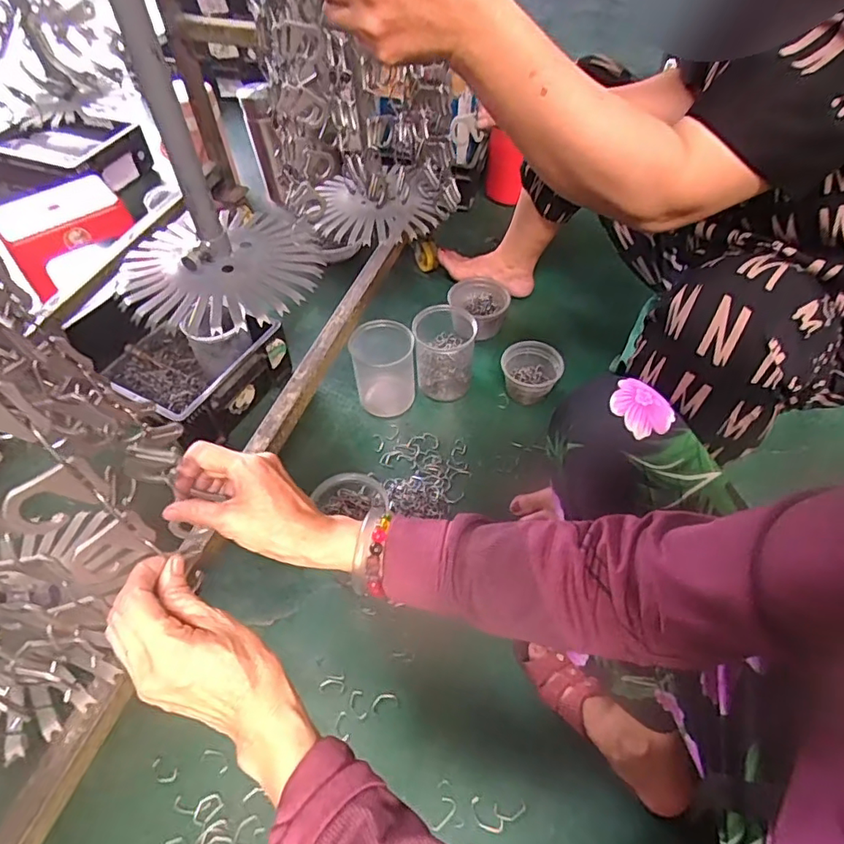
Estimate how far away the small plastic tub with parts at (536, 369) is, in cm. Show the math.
Edge pixels: (532, 340), (532, 405)
Physical span ≈ 11.4 cm
Apparent span = 405 - 340 = 65 px
Focal length ≈ 530 px
Distance from the camera = focal length * physical span / apparent span = 530 * 11.4 / 65 = 93.0 cm
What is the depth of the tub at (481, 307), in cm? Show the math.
Edge pixels: (456, 282), (496, 334)
Physical span ≈ 13.1 cm
Apparent span = sqrt((496 - 456)^2 + (334 - 282)^2) = 66 px
Distance from the camera = focal length * physical span / apparent span = 530 * 13.1 / 66 = 105.2 cm
